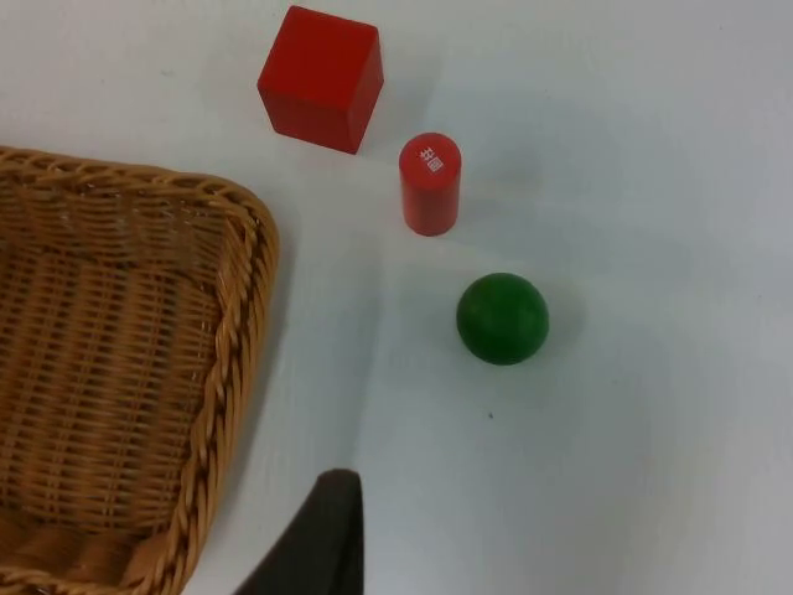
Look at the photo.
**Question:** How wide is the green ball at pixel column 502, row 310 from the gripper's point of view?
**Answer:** 42 mm

